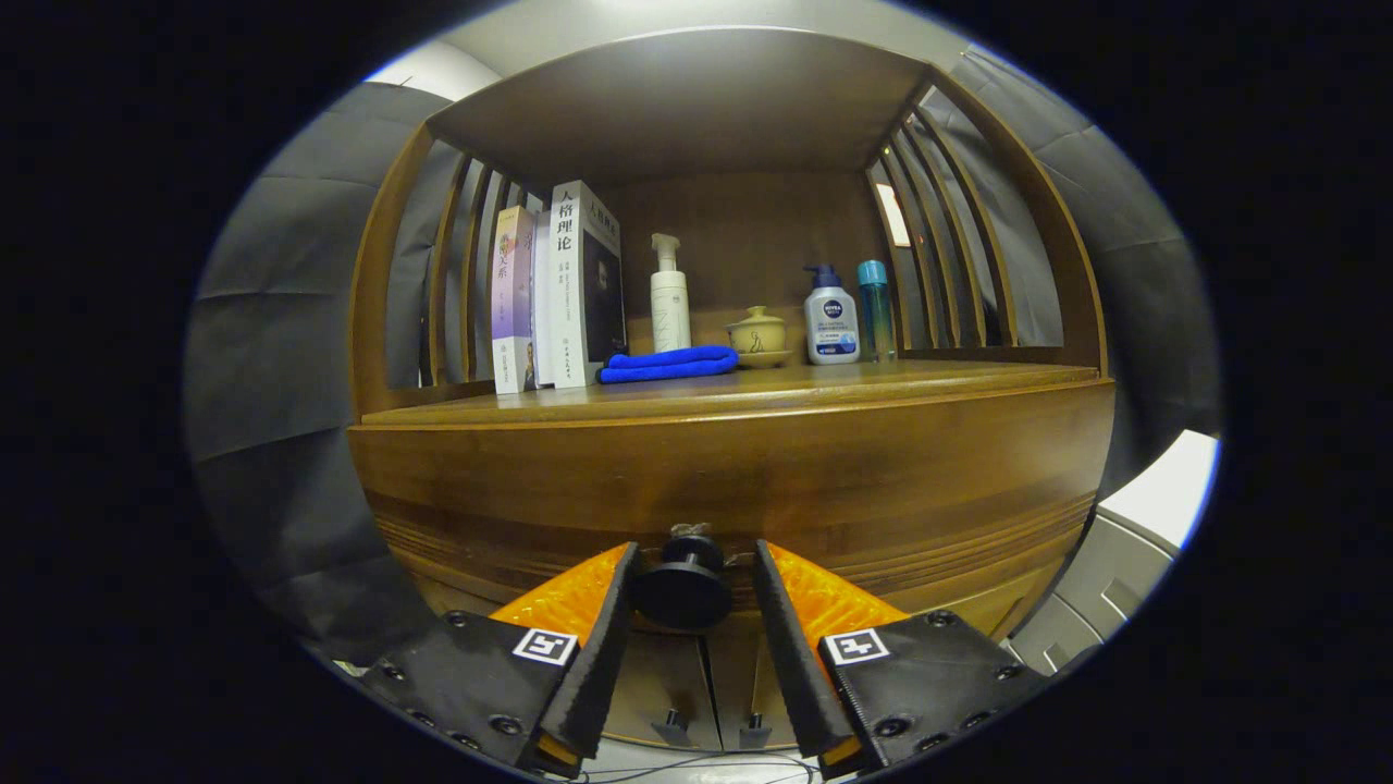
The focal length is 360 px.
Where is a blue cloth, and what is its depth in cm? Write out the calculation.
Pixel: (703, 360)
Edges: (601, 369), (737, 358)
Size in the image = √((737 - 601)² + (369 - 358)²) = 136 px
True size ≈ 13.3 cm
Distance = focal length × true size / size in the image = 360 × 13.3 / 136 = 35.2 cm
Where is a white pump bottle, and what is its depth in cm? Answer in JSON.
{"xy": [669, 281], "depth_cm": 38.8}
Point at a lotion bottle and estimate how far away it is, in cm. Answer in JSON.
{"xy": [829, 306], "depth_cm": 38.3}
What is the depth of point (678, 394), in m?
0.180
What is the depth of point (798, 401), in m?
0.150
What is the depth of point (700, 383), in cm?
25.1
